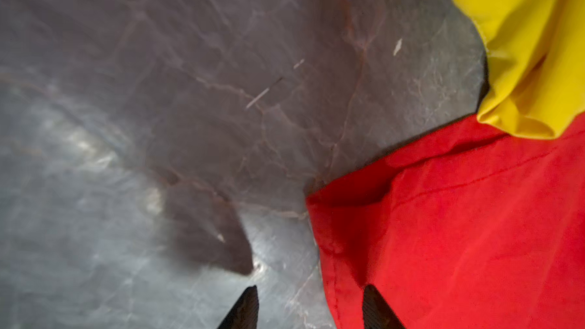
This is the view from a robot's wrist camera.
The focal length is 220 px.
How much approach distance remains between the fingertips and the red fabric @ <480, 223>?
4.9 centimeters.

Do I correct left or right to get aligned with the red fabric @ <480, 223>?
Right.

